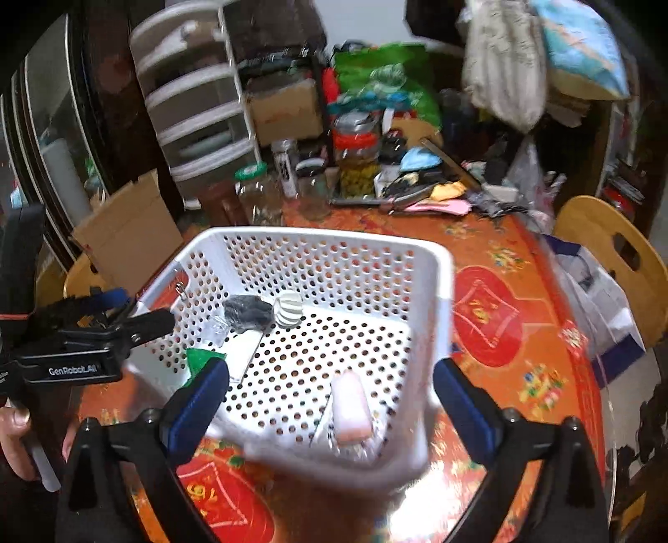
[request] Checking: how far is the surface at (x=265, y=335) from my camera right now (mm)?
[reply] 332
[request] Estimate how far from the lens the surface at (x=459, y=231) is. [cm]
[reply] 44.6
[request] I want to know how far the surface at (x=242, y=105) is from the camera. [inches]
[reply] 19.3
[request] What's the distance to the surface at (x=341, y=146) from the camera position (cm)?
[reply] 49.1
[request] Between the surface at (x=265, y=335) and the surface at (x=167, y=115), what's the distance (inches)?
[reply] 21.3
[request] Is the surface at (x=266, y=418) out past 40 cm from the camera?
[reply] no
